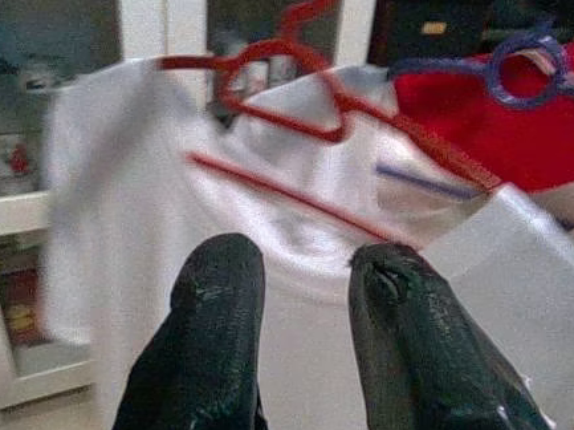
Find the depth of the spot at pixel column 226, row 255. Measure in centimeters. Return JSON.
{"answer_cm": 8.7}
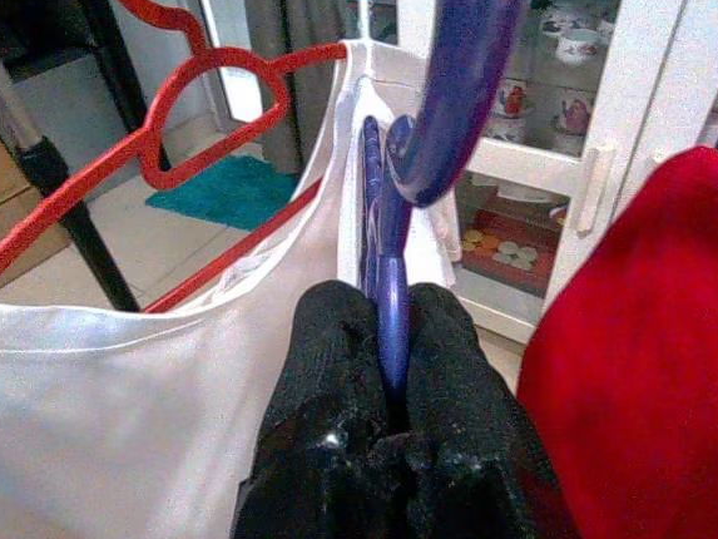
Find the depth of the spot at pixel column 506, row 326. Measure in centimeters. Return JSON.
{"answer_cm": 101.6}
